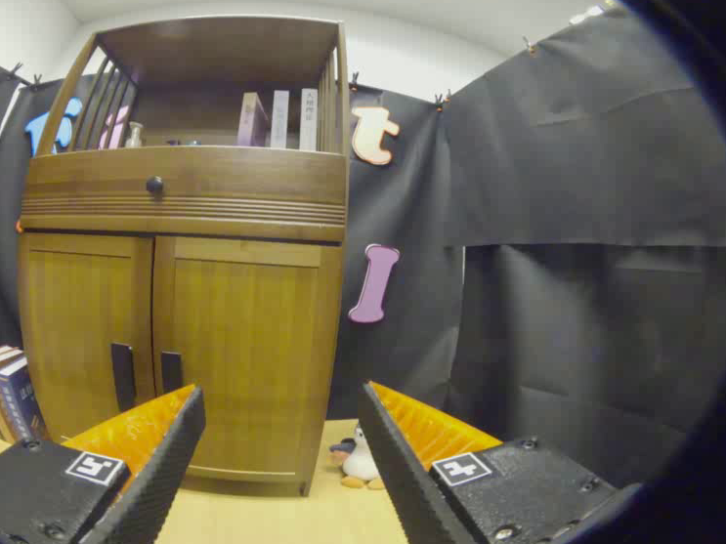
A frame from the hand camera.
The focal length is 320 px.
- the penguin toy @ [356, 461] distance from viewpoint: 0.567 meters
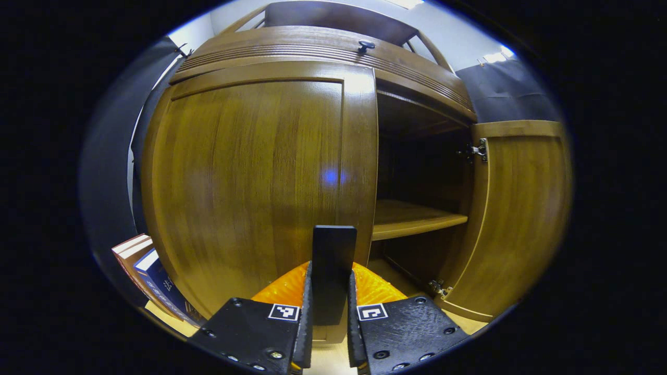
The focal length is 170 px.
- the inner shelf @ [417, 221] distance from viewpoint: 0.243 meters
